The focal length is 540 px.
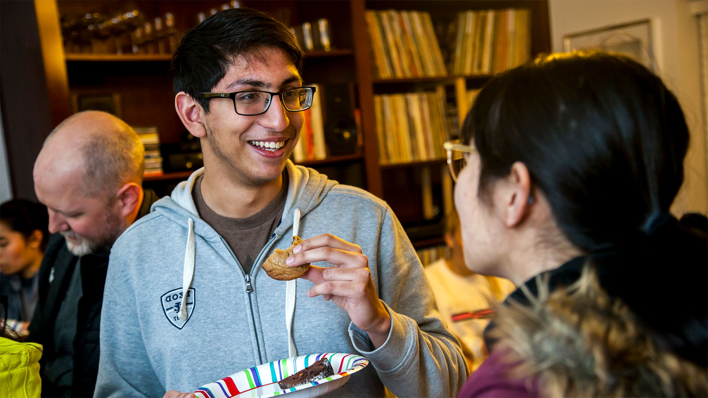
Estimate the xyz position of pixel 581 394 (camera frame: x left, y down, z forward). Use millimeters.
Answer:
(-251, 216, 598)

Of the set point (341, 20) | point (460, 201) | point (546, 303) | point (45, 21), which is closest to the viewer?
point (546, 303)

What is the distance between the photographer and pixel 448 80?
3553mm

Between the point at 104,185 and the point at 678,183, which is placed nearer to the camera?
the point at 678,183

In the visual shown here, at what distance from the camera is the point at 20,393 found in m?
1.02

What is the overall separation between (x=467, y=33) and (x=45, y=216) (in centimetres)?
271

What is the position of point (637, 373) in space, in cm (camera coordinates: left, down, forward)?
(-31, 19, 60)

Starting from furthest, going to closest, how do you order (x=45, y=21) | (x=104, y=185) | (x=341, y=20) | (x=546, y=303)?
(x=341, y=20) > (x=45, y=21) > (x=104, y=185) > (x=546, y=303)

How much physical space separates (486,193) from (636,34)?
258 centimetres

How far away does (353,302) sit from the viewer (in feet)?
3.65

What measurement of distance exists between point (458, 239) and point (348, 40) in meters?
1.51

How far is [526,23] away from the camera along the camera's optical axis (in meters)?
3.67

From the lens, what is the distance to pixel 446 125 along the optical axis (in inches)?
139

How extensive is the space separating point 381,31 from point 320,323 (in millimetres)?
2399

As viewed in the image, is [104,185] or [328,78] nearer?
[104,185]

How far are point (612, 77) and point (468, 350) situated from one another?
1.73 meters

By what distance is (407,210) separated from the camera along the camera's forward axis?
3.83 metres

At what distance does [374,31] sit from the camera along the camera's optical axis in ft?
10.7

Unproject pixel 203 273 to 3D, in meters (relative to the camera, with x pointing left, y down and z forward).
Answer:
(0.37, 0.18, 1.34)

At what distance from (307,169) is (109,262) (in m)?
0.59

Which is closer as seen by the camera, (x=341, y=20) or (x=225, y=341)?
(x=225, y=341)

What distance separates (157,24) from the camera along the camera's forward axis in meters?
2.82

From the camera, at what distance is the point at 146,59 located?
2.76m
